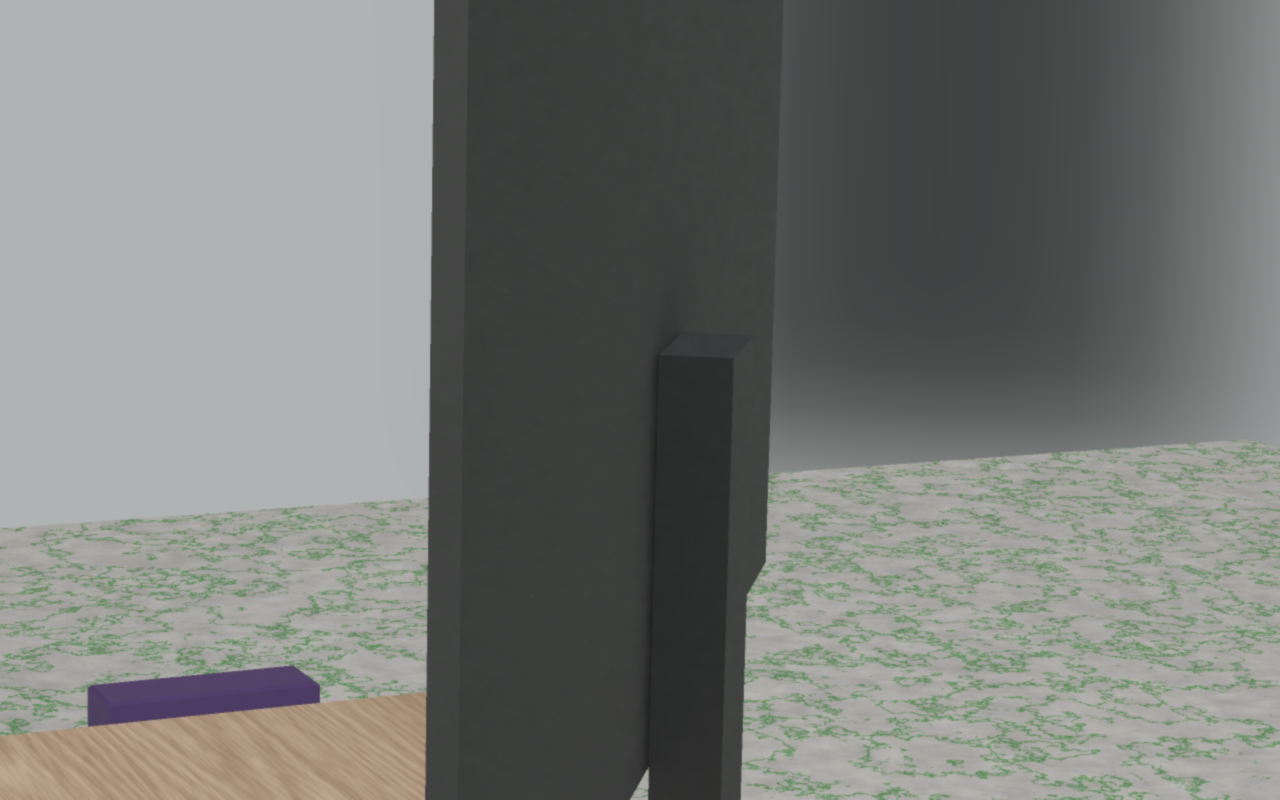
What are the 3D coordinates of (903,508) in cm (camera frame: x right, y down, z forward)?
(55.6, 22.9, 598.9)

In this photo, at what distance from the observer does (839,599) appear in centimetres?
516.2

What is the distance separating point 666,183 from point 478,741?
0.299m

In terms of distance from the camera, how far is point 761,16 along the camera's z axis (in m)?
1.177

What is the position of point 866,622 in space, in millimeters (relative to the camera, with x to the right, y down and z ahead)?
(398, 391, 4995)

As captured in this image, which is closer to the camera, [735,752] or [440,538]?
[440,538]

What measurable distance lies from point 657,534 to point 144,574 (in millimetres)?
4384

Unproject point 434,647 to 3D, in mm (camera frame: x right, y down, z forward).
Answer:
(-49, 59, 672)

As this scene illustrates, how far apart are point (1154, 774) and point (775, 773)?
0.554 m

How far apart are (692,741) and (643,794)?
3048mm

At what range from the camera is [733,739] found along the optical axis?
988 millimetres

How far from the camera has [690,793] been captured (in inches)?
37.92

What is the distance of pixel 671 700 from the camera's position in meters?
0.959

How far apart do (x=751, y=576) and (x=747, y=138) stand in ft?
0.669

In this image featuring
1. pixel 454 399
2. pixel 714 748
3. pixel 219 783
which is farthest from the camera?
pixel 219 783

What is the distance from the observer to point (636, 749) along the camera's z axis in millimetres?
945

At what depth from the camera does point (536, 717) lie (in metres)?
0.770

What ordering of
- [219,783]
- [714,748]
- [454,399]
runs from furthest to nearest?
1. [219,783]
2. [714,748]
3. [454,399]

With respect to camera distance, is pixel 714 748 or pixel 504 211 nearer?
pixel 504 211

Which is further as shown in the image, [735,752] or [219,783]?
[219,783]

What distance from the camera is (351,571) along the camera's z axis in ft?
17.361

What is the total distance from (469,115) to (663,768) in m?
0.367

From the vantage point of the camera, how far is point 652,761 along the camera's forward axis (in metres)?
0.964
